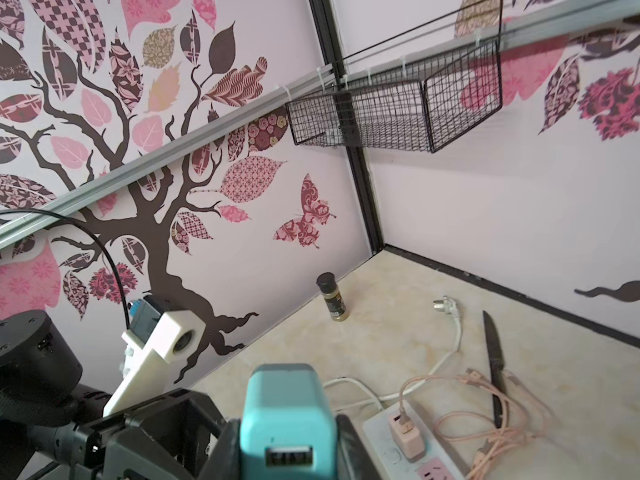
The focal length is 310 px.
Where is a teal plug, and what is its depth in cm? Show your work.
Position in the image: (287, 427)
Edge pixels: (241, 454), (335, 454)
Span in pixels = 335 - 241 = 94 px
Physical span ~ 2.5 cm
Distance = focal length * physical span / span in pixels = 310 * 2.5 / 94 = 8.2 cm
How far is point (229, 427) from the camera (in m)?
0.089
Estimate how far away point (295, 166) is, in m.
0.740
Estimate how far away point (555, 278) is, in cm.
53.1
